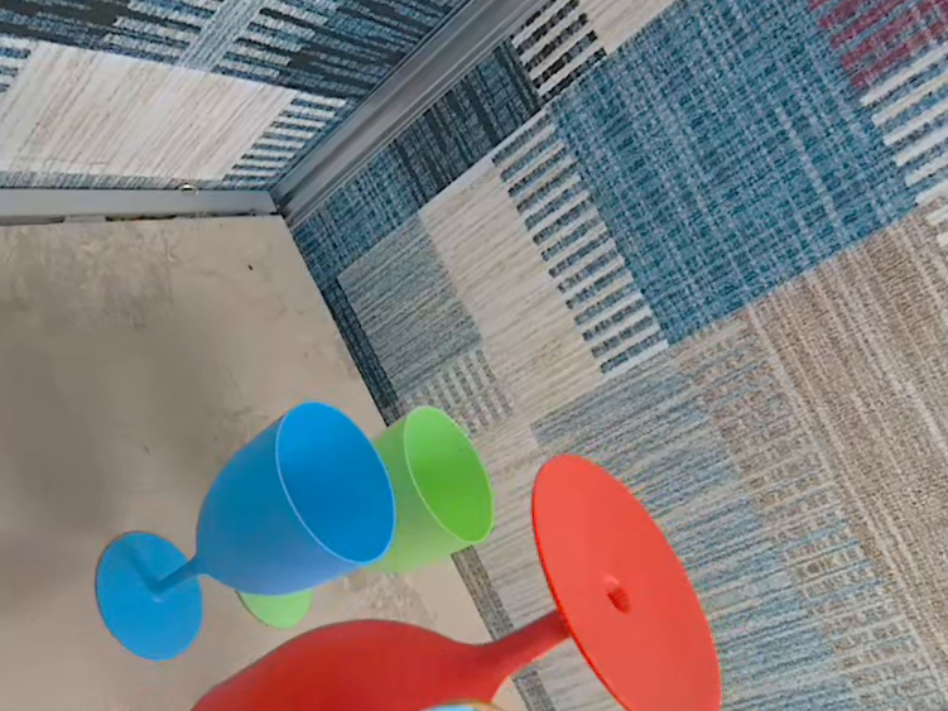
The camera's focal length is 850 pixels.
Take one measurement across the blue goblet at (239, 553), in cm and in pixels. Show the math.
True size ~ 18.5 cm
Opposite edges: (119, 642), (377, 453)
Size in the image = sqrt((377 - 119)**2 + (642 - 453)**2) = 320 px
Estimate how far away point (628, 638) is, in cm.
21.5
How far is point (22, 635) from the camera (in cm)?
45.2
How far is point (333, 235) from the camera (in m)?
0.85
